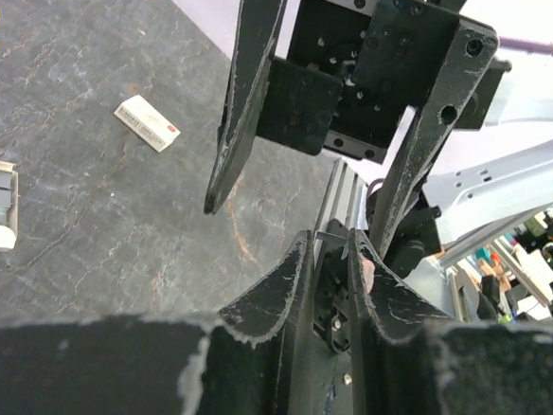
open gripper how much for the small box at (136,112), in inches? Just the number.
1.2
